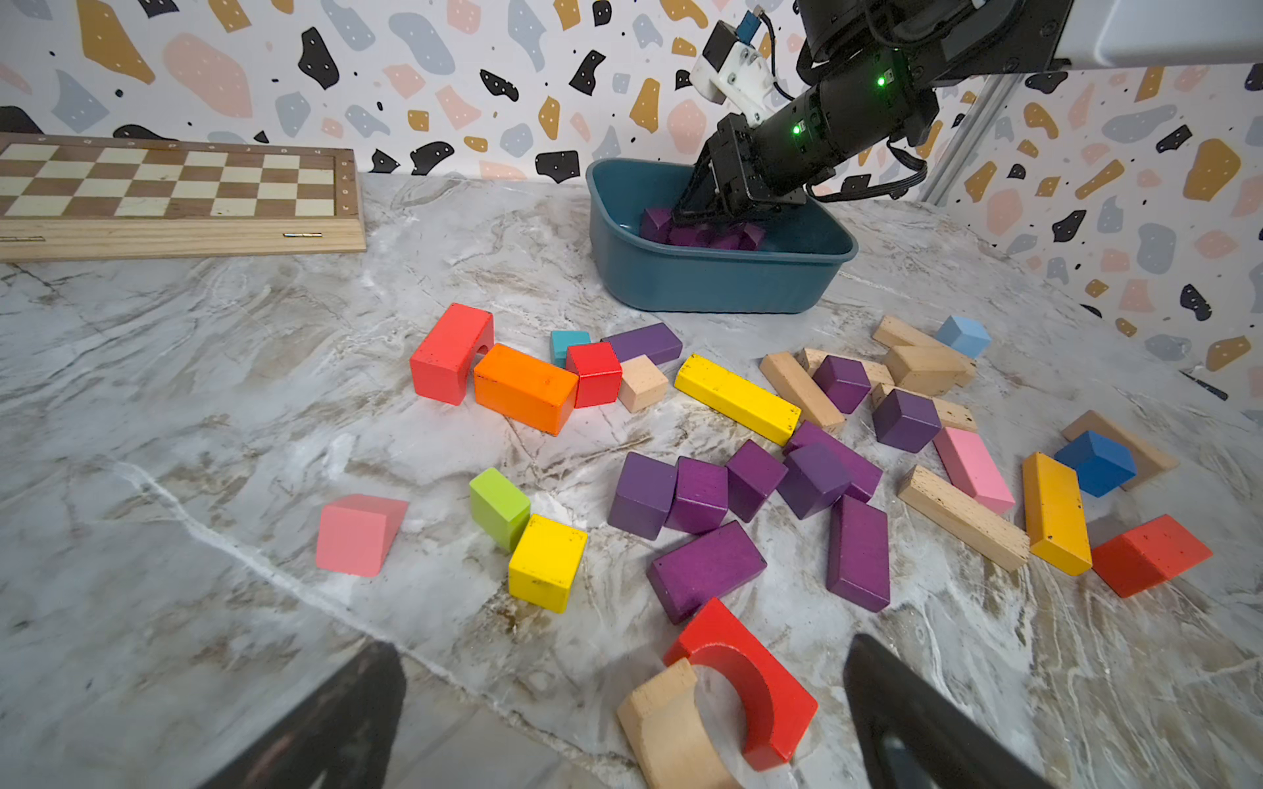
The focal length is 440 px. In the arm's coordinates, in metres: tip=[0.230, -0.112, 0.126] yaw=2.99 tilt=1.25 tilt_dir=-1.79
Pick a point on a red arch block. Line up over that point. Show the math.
Red arch block: pixel (717, 642)
Where the gripper would land: (568, 756)
Gap right in the picture ≈ 0.058 m
Gap up in the picture ≈ 0.034 m
Picture right, in the arm's axes = (cos(yaw), sin(yaw)) = (cos(2.99), sin(2.99)) = (-0.989, 0.151)
Picture up, in the arm's axes = (-sin(yaw), cos(yaw)) = (-0.151, -0.989)
Move = gap right × picture right + gap up × picture up = 0.058 × (-0.989, 0.151) + 0.034 × (-0.151, -0.989) = (-0.062, -0.025) m
New position = tip + move = (0.230, -0.112) + (-0.062, -0.025) = (0.168, -0.137) m
Distance to move = √((-0.062)² + (-0.025)²) = 0.067 m
Already lined up (within 0.02 m)? 0.067 ≥ 0.02, so no
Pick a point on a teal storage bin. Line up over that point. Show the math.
Teal storage bin: pixel (660, 277)
Where the gripper would land: (568, 756)
Gap right in the picture ≈ 0.045 m
Gap up in the picture ≈ 0.292 m
Picture right, in the arm's axes = (cos(yaw), sin(yaw)) = (cos(2.99), sin(2.99)) = (-0.989, 0.151)
Picture up, in the arm's axes = (-sin(yaw), cos(yaw)) = (-0.151, -0.989)
Move = gap right × picture right + gap up × picture up = 0.045 × (-0.989, 0.151) + 0.292 × (-0.151, -0.989) = (-0.089, -0.282) m
New position = tip + move = (0.230, -0.112) + (-0.089, -0.282) = (0.141, -0.394) m
Distance to move = √((-0.089)² + (-0.282)²) = 0.296 m
Already lined up (within 0.02 m)? 0.296 ≥ 0.02, so no
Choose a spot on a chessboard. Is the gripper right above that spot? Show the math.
Chessboard: pixel (99, 198)
Where the gripper would land: (568, 756)
Gap right in the picture ≈ -0.333 m
Gap up in the picture ≈ 0.265 m
Picture right, in the arm's axes = (cos(yaw), sin(yaw)) = (cos(2.99), sin(2.99)) = (-0.989, 0.151)
Picture up, in the arm's axes = (-sin(yaw), cos(yaw)) = (-0.151, -0.989)
Move = gap right × picture right + gap up × picture up = -0.333 × (-0.989, 0.151) + 0.265 × (-0.151, -0.989) = (0.289, -0.312) m
New position = tip + move = (0.230, -0.112) + (0.289, -0.312) = (0.519, -0.424) m
Distance to move = √(0.289² + (-0.312)²) = 0.425 m
Lined up (within 0.02 m)? 0.425 ≥ 0.02, so no
